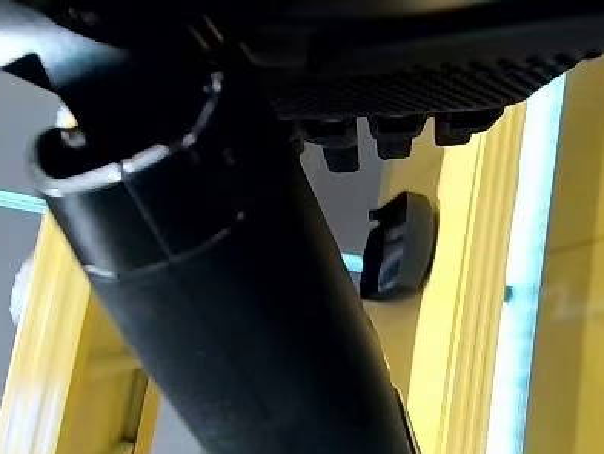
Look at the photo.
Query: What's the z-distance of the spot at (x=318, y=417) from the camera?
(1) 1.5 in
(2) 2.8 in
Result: (2) 2.8 in
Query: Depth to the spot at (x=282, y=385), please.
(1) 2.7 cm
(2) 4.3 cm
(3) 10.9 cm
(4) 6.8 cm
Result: (4) 6.8 cm
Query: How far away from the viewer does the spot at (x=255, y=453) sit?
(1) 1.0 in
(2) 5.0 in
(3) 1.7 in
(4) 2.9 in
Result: (4) 2.9 in
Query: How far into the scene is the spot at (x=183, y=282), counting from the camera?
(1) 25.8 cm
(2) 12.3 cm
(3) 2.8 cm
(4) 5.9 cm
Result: (4) 5.9 cm
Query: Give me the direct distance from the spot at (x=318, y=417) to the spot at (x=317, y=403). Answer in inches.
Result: 0.1 in
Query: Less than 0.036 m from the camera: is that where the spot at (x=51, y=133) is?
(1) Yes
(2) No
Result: (2) No
